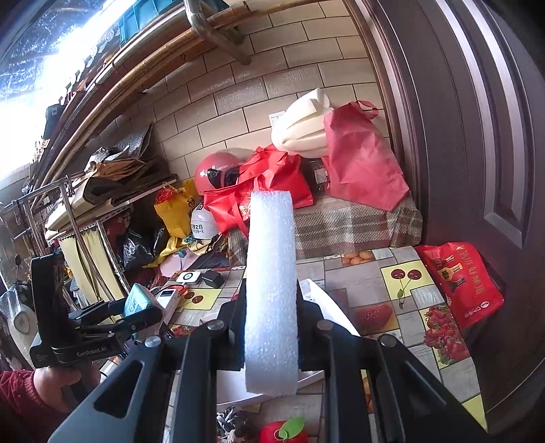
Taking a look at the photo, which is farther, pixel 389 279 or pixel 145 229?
pixel 145 229

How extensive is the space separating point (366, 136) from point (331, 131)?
123 mm

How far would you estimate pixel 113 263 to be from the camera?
3.173 ft

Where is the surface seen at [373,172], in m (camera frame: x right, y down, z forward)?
(0.315, -0.179, 0.574)

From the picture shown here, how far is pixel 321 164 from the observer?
82.1cm

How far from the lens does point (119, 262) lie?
39.25 inches

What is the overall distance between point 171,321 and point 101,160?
858mm

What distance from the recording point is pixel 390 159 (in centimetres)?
56.0

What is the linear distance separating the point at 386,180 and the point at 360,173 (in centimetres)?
8.4

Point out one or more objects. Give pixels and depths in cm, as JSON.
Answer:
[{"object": "white foam block", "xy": [270, 289], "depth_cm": 8.1}]

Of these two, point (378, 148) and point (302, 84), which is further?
point (302, 84)

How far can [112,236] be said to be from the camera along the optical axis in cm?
100.3

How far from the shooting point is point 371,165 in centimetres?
57.6

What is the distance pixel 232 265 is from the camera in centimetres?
88.8

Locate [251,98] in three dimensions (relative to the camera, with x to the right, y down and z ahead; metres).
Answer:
(-0.094, -0.654, 0.890)

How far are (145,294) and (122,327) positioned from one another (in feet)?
0.207

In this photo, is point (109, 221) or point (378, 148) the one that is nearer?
point (378, 148)

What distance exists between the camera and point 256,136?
97.1cm
